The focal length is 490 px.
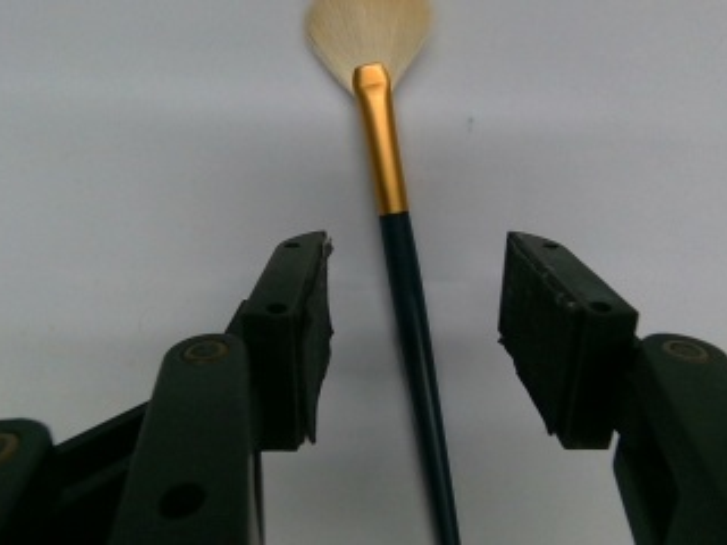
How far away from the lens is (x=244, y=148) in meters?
0.120

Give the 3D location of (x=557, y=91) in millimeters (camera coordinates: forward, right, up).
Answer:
(125, 50, 47)

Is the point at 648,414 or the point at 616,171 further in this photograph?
the point at 616,171

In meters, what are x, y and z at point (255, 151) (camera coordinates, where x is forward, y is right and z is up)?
(0.121, -0.026, 0.029)

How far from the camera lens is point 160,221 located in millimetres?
121

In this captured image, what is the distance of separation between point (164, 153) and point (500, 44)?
0.087 m

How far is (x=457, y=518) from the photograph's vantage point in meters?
0.134

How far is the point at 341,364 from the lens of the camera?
0.417 ft

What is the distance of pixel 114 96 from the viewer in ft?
0.384

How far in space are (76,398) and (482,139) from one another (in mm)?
120

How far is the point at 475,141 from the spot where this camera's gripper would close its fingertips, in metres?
0.040

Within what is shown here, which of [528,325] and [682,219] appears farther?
[682,219]

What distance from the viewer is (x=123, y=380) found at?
123 mm

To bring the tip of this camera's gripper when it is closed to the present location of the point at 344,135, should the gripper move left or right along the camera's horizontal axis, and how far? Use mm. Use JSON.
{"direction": "left", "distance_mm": 19}

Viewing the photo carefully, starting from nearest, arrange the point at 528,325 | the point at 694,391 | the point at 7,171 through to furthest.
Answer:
1. the point at 694,391
2. the point at 528,325
3. the point at 7,171

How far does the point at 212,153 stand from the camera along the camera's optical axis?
0.120 meters

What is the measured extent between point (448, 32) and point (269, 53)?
44 millimetres

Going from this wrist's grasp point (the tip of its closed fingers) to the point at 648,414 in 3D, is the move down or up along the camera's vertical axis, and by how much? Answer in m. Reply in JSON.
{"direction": "down", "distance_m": 0.017}

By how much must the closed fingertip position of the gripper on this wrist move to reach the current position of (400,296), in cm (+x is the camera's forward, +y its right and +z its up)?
(1.2, -0.5, -0.4)

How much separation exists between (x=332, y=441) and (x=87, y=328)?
6.7cm

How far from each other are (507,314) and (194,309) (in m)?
0.075

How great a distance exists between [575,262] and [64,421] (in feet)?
0.404

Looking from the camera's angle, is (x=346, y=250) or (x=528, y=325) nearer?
(x=528, y=325)

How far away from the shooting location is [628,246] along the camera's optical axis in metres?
0.130

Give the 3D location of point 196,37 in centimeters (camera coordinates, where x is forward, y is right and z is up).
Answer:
(11.7, -3.9, 5.5)

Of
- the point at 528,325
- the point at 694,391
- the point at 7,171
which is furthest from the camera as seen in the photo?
the point at 7,171

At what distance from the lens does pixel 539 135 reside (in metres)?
0.126
